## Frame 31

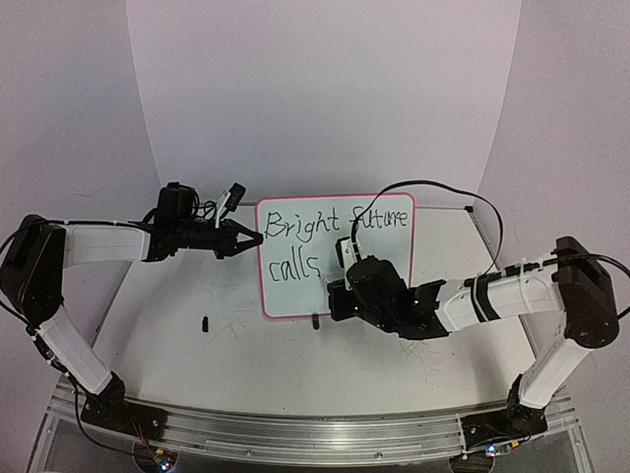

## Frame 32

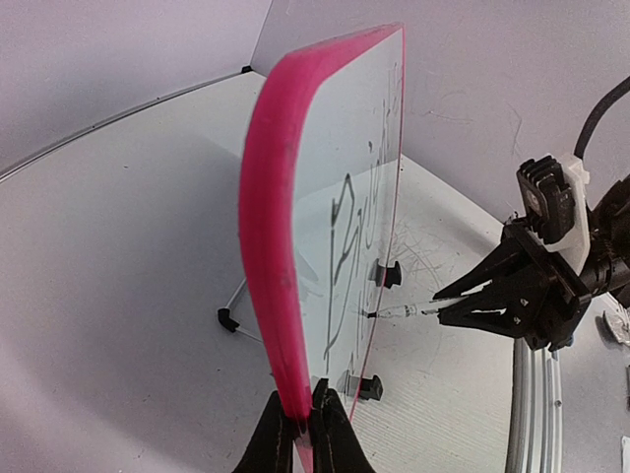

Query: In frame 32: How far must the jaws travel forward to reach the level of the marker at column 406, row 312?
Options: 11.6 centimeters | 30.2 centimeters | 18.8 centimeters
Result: 11.6 centimeters
